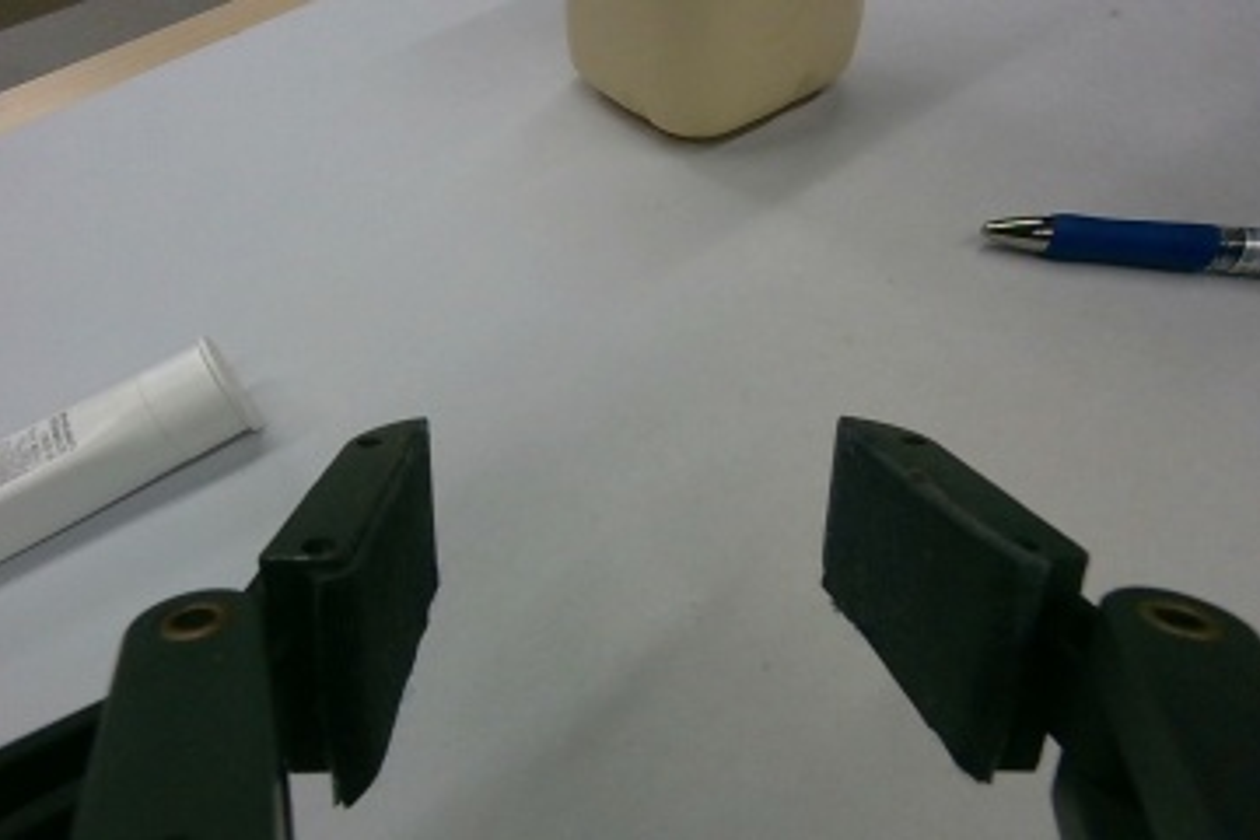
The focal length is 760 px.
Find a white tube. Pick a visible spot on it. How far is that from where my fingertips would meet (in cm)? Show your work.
Where the fingertips would meet: pixel (634, 471), depth: about 11.4 cm
White tube: pixel (40, 474), depth: about 17.1 cm
Forward = object depth - fingertip depth = 17.1 - 11.4 = 5.7 cm
Right of the fingertips: about -13.0 cm
Down from the fingertips: about 0.5 cm
Straight-line distance = sqrt(forward^2 + right^2 + down^2) = sqrt(5.7^2 + (-13.0)^2 + 0.5^2) = 14.2 cm
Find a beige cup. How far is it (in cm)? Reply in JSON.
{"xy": [715, 61], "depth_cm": 22.9}
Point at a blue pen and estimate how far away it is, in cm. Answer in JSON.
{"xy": [1142, 243], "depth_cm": 20.0}
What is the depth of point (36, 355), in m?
0.225
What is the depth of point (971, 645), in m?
0.074
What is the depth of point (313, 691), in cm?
7.1
